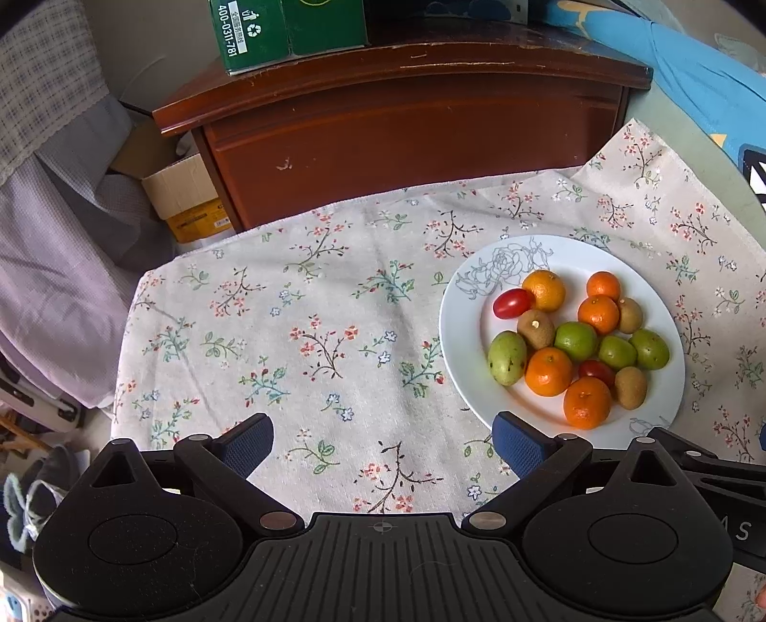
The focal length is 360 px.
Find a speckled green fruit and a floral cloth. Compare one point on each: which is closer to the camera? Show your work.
Speckled green fruit: pixel (506, 357), depth ≈ 21.0 cm
Floral cloth: pixel (306, 345), depth ≈ 26.5 cm
Comparison: 21.0 < 26.5
Closer to the camera: speckled green fruit
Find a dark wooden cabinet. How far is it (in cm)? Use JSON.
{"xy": [412, 134], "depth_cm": 28.9}
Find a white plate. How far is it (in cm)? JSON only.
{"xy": [459, 334], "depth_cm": 24.1}
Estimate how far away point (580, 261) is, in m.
0.27
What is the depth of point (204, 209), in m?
0.44
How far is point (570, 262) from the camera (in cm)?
27.5
